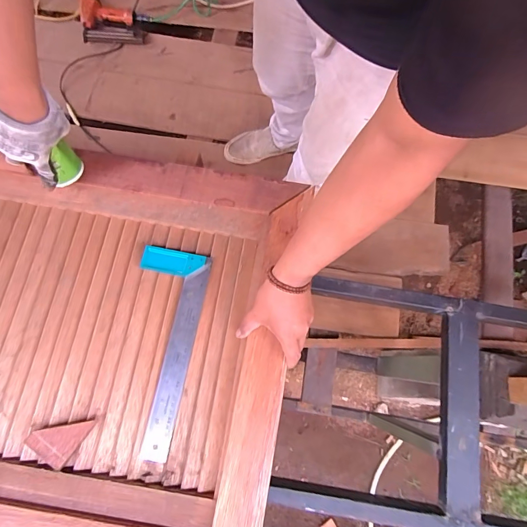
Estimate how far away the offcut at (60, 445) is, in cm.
48.9
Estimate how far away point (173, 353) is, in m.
0.53
